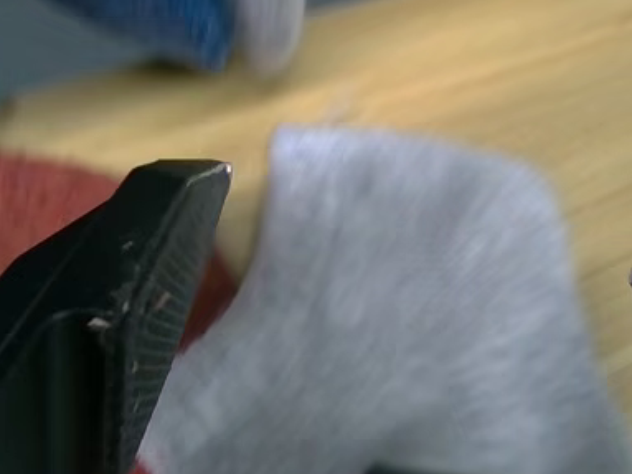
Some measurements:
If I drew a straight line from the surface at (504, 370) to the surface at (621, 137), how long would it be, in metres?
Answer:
0.072 m
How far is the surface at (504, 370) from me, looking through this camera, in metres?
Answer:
0.133 m
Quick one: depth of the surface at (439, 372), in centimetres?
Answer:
13.4 cm
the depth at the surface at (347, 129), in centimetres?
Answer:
16.5 cm
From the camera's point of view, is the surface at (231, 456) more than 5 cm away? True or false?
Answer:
True
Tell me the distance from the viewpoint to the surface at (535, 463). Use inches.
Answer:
5.0 in
